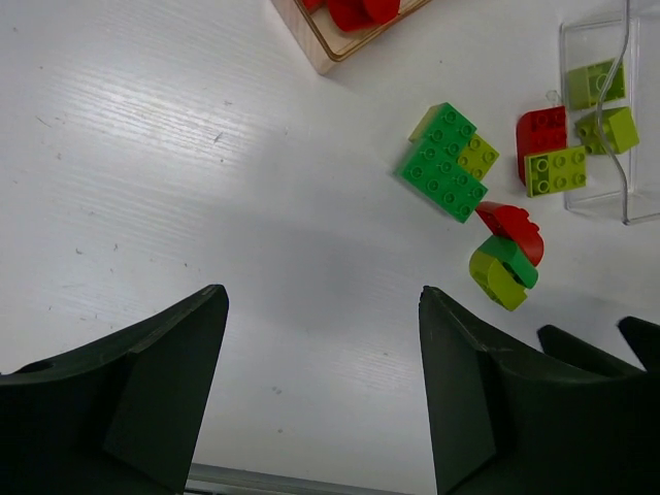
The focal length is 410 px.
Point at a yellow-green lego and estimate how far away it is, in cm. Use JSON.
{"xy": [558, 170], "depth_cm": 30.6}
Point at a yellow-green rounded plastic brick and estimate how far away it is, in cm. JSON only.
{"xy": [480, 155], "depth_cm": 31.2}
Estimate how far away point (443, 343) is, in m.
0.11
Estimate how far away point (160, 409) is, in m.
0.10
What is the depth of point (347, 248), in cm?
33.0
